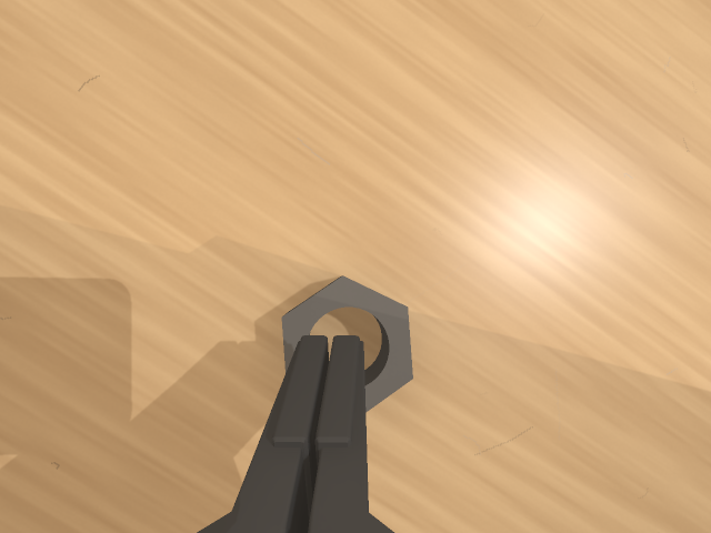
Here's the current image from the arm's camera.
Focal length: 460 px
How far apart, point to point, are the nut near (388, 312) and pixel (699, 294)?
(A) 35 mm
(B) 50 mm
(C) 72 mm
(D) 103 mm
(D)
depth from camera for the nut near (388, 312)
(A) 501 mm
(B) 119 mm
(C) 58 mm
(D) 244 mm
(B)
Where along the depth axis is pixel (507, 386), counting from the camera?
(A) 75 mm
(B) 463 mm
(C) 137 mm
(D) 252 mm
(C)
Estimate the distance that separates pixel (684, 56) and pixel (507, 386).
(A) 216 mm
(B) 388 mm
(C) 120 mm
(D) 698 mm
(C)
Can you measure pixel (323, 117) to pixel (268, 133)?
17 mm
Measure the straight-line distance from pixel (598, 119) to pixel (397, 181).
(A) 39 mm
(B) 113 mm
(C) 192 mm
(D) 67 mm
(D)
How far away does pixel (684, 56) sit from the point where this was shot?
(A) 295 mm
(B) 143 mm
(B)
Work out how far pixel (397, 181) is from the camera's viewpoint.
(A) 137 mm
(B) 82 mm
(C) 229 mm
(A)
